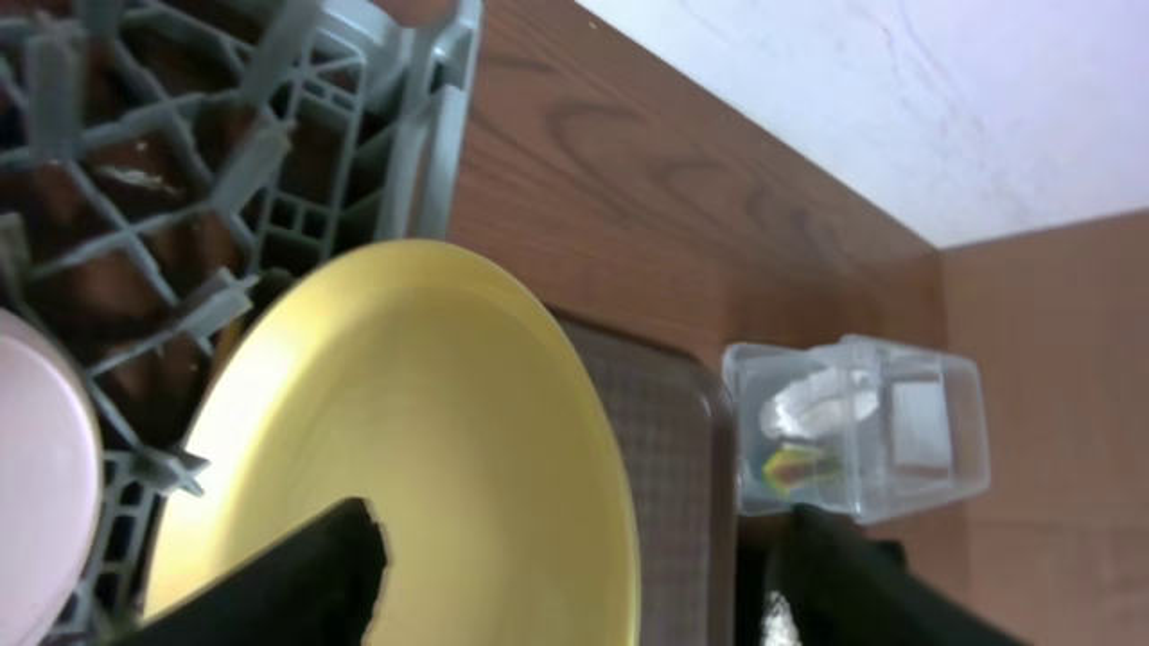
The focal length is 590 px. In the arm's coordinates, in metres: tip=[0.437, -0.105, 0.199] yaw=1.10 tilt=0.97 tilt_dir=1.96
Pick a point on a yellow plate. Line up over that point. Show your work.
Yellow plate: pixel (404, 397)
Going straight down, the gripper lands at: (270, 484)
Error right in the image ≈ 0.021 m
Error up in the image ≈ 0.029 m
Image right, in the arm's axes = (cos(yaw), sin(yaw)) = (cos(1.10), sin(1.10)) = (0.454, 0.891)
Image up, in the arm's axes = (-sin(yaw), cos(yaw)) = (-0.891, 0.454)
Move = error right × image right + error up × image up = 0.021 × (0.454, 0.891) + 0.029 × (-0.891, 0.454) = (-0.016, 0.032) m
New position = tip + move = (0.437, -0.105) + (-0.016, 0.032) = (0.421, -0.073) m
Length of the move = √((-0.016)² + 0.032²) = 0.036 m
Lined up already (within 0.02 m)? 0.036 ≥ 0.02, so no
